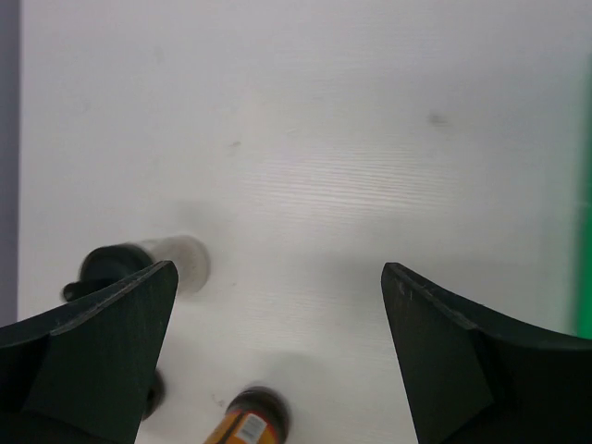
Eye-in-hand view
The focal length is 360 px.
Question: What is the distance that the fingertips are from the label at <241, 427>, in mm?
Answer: 222 mm

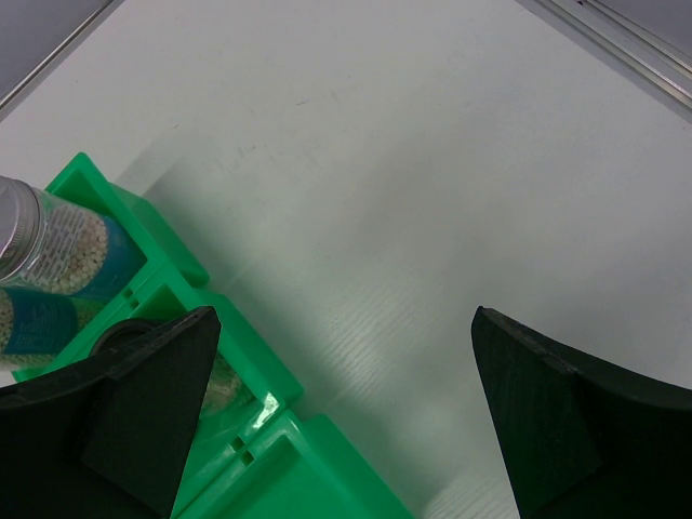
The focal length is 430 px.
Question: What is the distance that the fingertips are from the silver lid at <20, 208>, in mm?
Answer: 186 mm

